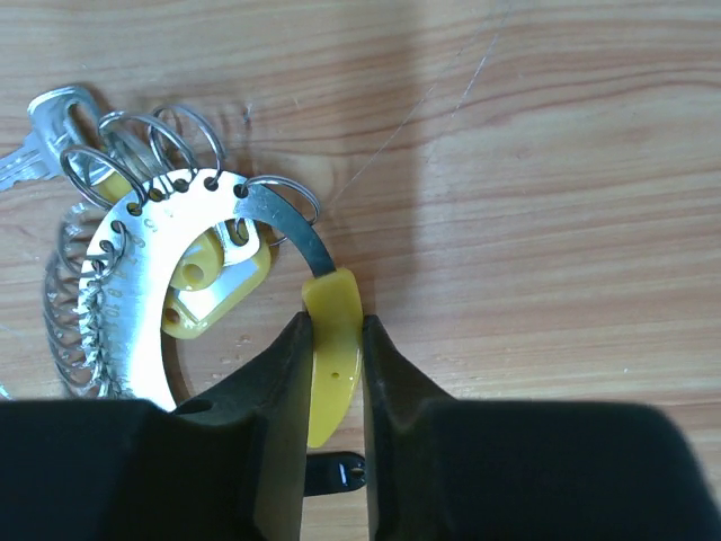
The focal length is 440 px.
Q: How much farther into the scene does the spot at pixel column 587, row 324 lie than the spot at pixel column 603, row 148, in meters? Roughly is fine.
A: 0.03
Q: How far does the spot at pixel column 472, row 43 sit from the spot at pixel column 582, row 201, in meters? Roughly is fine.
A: 0.06
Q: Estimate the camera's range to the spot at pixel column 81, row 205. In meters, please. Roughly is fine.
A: 0.13
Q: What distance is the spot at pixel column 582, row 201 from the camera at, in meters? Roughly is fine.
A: 0.13
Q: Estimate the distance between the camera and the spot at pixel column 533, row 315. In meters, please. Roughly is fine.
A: 0.15
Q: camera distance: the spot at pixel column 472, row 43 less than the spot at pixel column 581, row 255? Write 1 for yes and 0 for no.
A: 1
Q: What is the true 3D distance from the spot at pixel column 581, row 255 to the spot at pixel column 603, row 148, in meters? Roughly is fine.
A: 0.03
